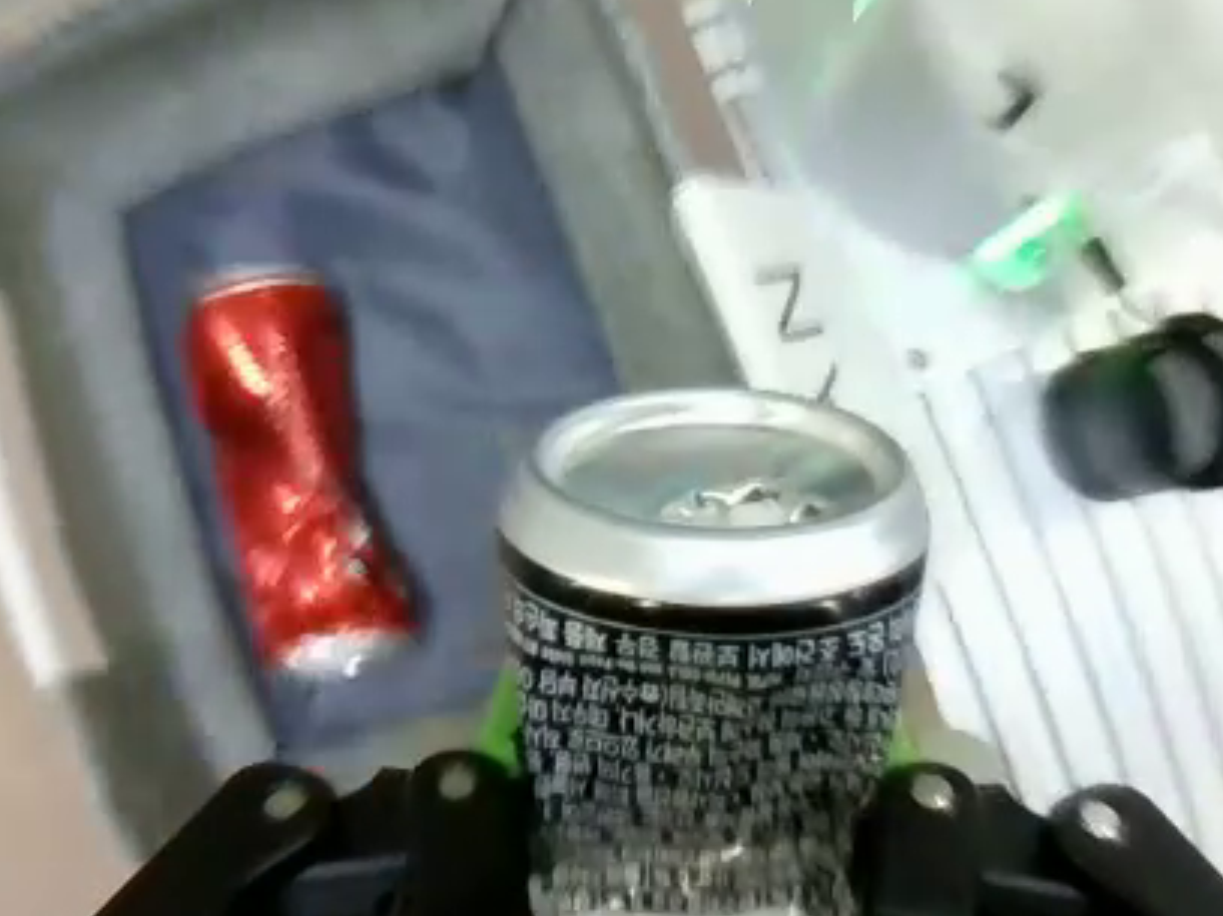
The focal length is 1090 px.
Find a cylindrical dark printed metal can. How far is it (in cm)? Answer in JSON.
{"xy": [710, 548], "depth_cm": 10.1}
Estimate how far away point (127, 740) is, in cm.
30.0
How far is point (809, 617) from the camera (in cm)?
10.0
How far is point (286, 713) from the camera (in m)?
0.363
